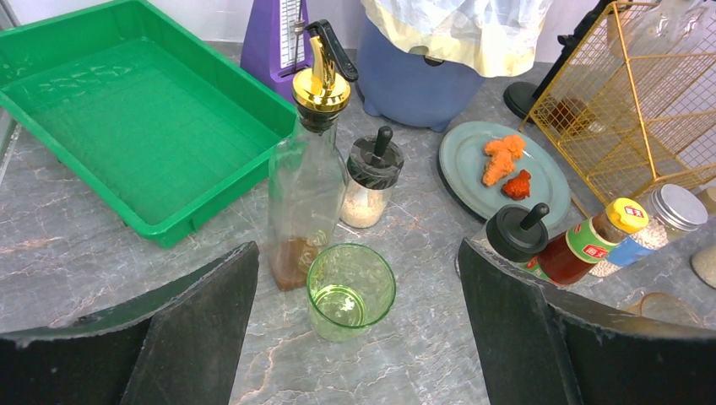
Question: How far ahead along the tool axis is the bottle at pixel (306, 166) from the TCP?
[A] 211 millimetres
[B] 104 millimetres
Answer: [B]

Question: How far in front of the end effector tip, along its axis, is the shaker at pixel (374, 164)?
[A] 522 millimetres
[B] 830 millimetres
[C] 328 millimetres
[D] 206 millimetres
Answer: [D]

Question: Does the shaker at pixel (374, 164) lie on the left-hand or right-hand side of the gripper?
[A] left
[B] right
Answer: [B]

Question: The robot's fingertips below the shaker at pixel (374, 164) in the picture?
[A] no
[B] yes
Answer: [B]

